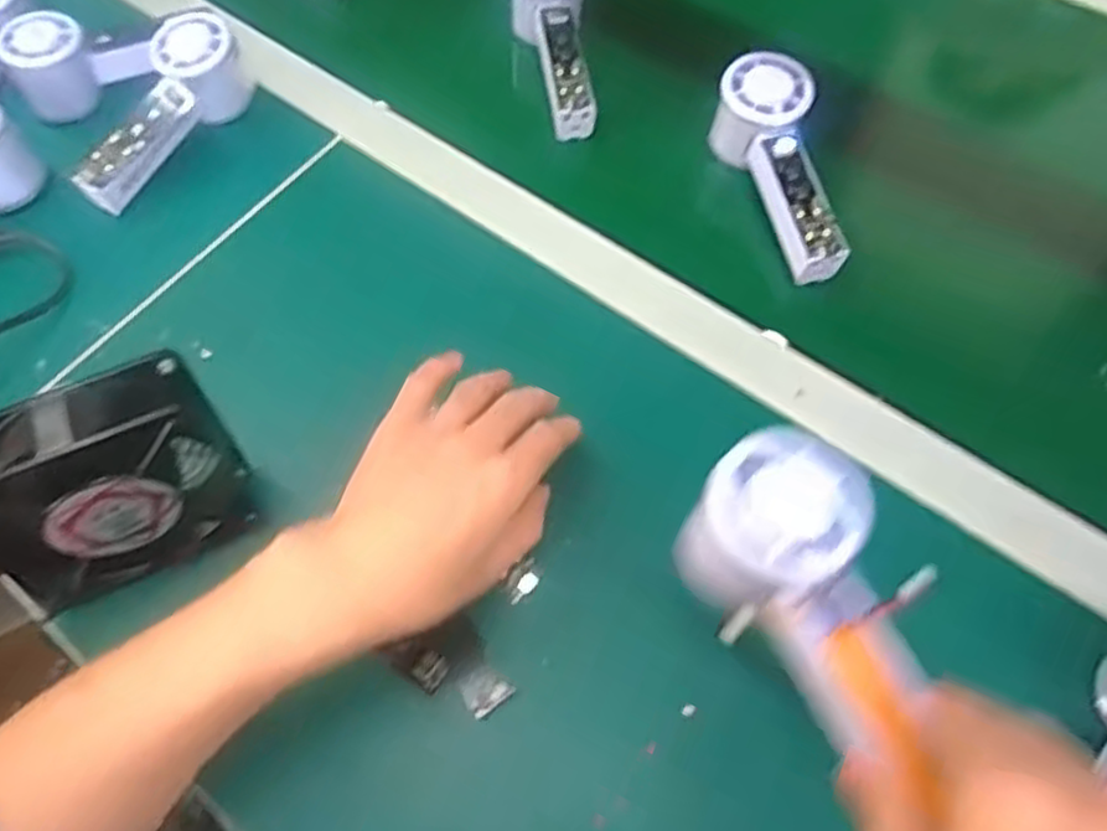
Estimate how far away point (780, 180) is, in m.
0.51
